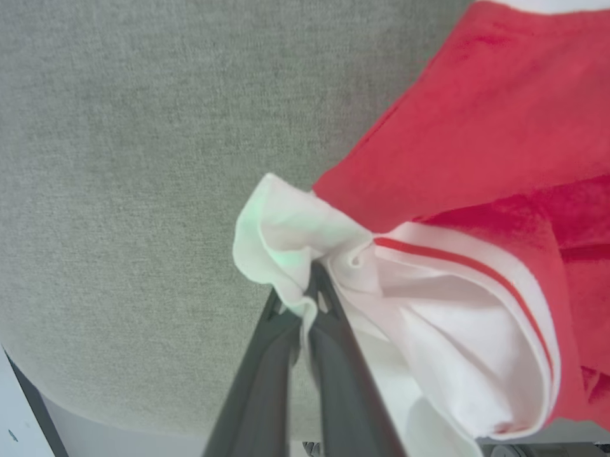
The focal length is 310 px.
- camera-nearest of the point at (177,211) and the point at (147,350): the point at (177,211)
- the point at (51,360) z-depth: 19.8 cm
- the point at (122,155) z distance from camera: 13.9 cm
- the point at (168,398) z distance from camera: 19.7 cm
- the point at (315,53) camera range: 11.7 cm
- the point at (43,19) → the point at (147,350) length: 16.9 cm
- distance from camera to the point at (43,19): 12.7 cm
